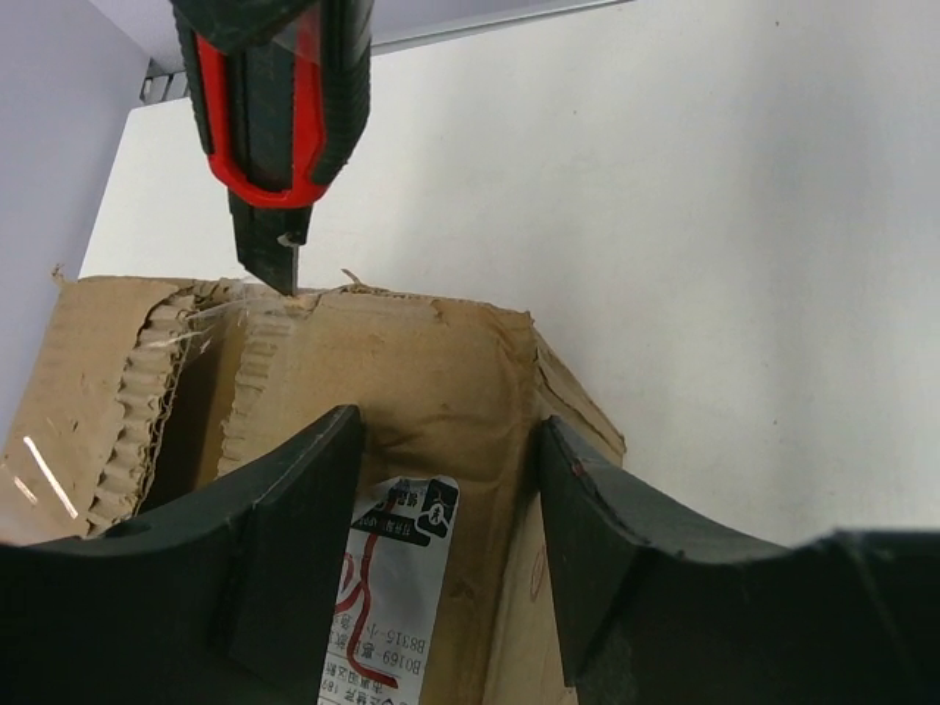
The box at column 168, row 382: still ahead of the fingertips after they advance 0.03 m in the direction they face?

no

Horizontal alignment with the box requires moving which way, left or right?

left

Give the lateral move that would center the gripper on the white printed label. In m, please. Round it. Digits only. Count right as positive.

-0.01

